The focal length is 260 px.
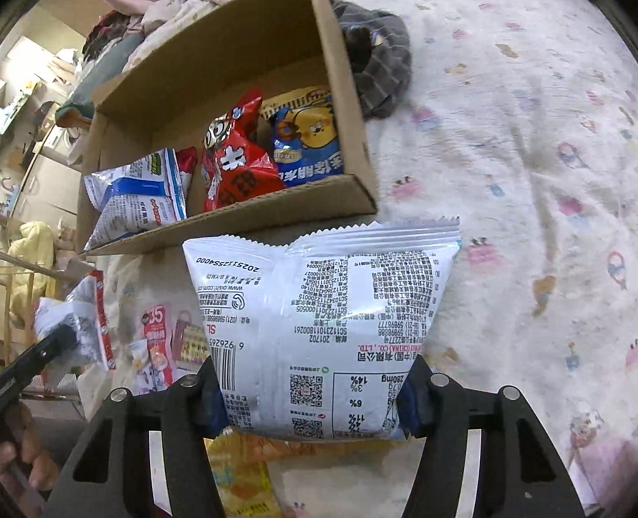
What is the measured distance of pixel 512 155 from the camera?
0.142 meters

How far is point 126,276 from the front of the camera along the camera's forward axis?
248 millimetres

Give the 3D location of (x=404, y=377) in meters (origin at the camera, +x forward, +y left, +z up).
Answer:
(0.071, -0.027, -0.037)

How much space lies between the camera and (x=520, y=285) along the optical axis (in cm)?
11.6

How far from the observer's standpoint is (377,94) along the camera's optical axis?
0.177 meters

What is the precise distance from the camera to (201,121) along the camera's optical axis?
243mm

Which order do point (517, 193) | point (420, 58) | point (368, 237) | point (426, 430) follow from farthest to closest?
point (420, 58) → point (517, 193) → point (368, 237) → point (426, 430)

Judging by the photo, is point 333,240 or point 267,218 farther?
point 267,218

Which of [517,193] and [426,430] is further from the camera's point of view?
[517,193]

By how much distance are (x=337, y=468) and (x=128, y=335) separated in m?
0.268

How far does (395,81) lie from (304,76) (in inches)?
3.51

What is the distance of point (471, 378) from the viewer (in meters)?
0.112

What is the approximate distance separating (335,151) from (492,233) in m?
0.113

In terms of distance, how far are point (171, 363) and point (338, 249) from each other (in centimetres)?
21.0

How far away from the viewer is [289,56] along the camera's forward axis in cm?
19.7

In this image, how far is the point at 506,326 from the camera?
0.370 ft

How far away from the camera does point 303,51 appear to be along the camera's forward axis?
0.622 ft

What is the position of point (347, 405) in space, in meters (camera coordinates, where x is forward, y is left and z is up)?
(0.069, -0.009, -0.044)

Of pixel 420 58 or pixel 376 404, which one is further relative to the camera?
pixel 420 58

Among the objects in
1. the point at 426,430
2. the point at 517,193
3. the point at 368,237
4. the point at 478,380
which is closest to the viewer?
the point at 426,430

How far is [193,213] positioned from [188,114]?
13.7cm

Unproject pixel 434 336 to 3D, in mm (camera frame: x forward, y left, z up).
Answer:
(130, -65, -43)

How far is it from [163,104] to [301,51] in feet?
0.566
